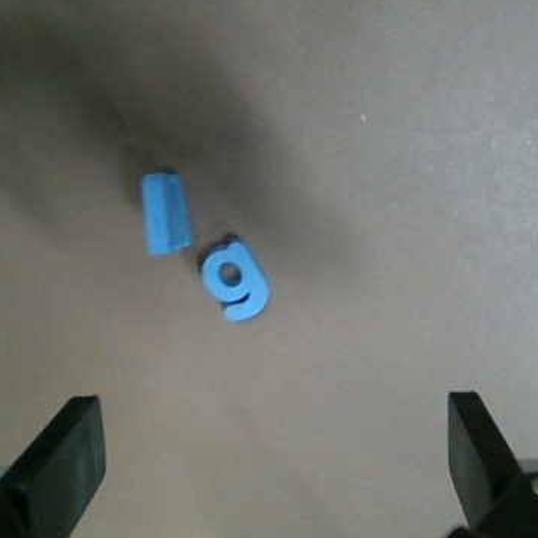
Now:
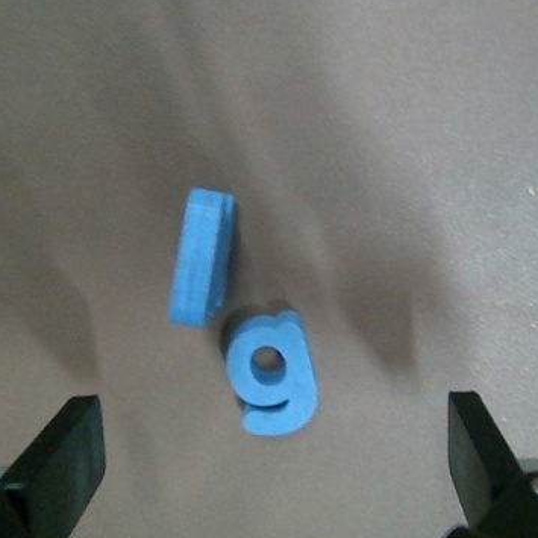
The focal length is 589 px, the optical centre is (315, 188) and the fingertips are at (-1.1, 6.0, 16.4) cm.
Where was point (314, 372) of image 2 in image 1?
[261, 271]
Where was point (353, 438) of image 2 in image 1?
[300, 309]
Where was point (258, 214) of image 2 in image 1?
[195, 181]
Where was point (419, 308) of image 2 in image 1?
[317, 217]
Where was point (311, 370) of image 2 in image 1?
[259, 271]
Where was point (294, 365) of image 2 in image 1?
[247, 270]
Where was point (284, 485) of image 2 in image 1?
[264, 351]
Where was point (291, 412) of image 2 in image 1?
[253, 300]
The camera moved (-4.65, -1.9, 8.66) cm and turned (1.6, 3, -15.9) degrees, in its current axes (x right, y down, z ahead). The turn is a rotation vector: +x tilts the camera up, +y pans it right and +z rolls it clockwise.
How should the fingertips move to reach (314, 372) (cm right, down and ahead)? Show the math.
In image 1: (261, 271)
Lens distortion: small
Without the rotation = (261, 271) rotated by (-1.6, -3, 15.9) degrees = (207, 266)
Parallax in x = 207 − 314 = -107 px
Pixels from centre = 207 − 315 = -108 px
Depth = (focal length × move right − pixels from centre × move ahead) / parallax = (589 × (-4.65) − (-108) × 8.66) / (-107) = (-2738.85 − (-935.28)) / (-107) = -1803.57 / (-107) = 16.9 cm
Right of the camera = (x − centre x) × depth / focal length = (314 − 315) × 16.9 / 589 = 0.0 cm
Down from the camera = (y − centre y) × depth / focal length = (372 − 188) × 16.9 / 589 = 5.3 cm
Offset = (right, down, depth) − fingertips = (0.0, 5.3, 16.9) − (-1.1, 6.0, 16.4) = (1.1, -0.7, 0.5) cm
Between the fingers? yes
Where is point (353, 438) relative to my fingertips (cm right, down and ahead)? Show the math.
In image 1: (300, 309)
Lens distortion: small
Without the rotation = (300, 309) rotated by (-1.6, -3, 15.9) degrees = (234, 313)
Parallax in y = 313 − 438 = -125 px
Pixels from centre = 313 − 188 = 125 px
Depth = (focal length × move down − pixels from centre × move ahead) / parallax = (589 × (-1.9) − 125 × 8.66) / (-125) = (-1119.1 − 1082.5) / (-125) = -2201.6 / (-125) = 17.6 cm
Right of the camera = (x − centre x) × depth / focal length = (353 − 315) × 17.6 / 589 = 1.1 cm
Down from the camera = (y − centre y) × depth / focal length = (438 − 188) × 17.6 / 589 = 7.5 cm
Offset = (right, down, depth) − fingertips = (1.1, 7.5, 17.6) − (-1.1, 6.0, 16.4) = (2.2, 1.5, 1.2) cm
Between the fingers? maybe
